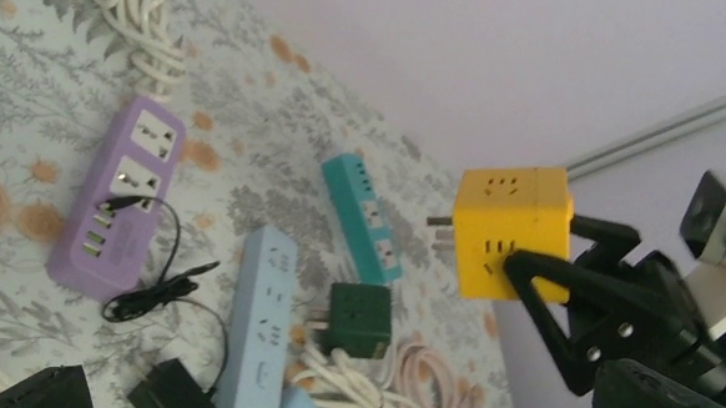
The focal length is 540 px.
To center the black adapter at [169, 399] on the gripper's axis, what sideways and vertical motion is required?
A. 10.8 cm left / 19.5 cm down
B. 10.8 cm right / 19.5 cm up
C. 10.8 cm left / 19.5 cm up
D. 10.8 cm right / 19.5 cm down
A. 10.8 cm left / 19.5 cm down

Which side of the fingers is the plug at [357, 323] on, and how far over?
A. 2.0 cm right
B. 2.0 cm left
A. 2.0 cm right

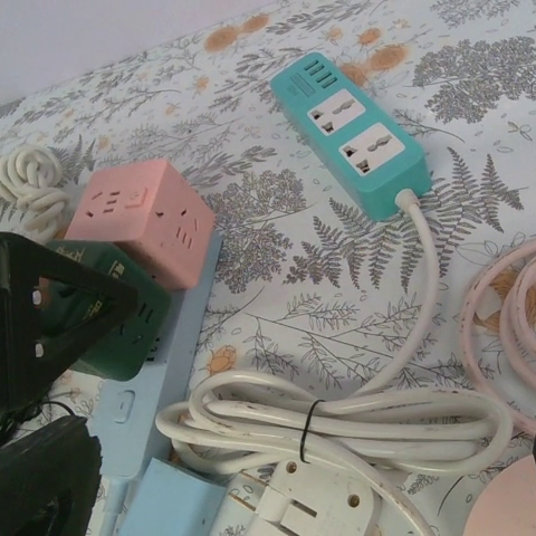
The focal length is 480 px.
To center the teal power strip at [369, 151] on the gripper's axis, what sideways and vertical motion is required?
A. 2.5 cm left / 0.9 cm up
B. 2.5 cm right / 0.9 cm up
B. 2.5 cm right / 0.9 cm up

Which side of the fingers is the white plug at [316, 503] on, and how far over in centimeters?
0.5 cm left

